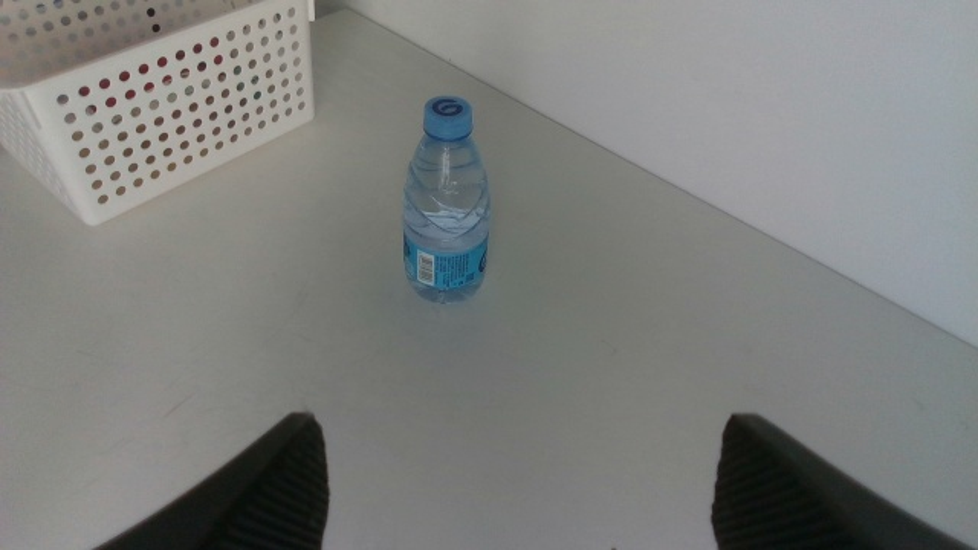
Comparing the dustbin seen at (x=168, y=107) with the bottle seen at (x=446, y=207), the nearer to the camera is the bottle.
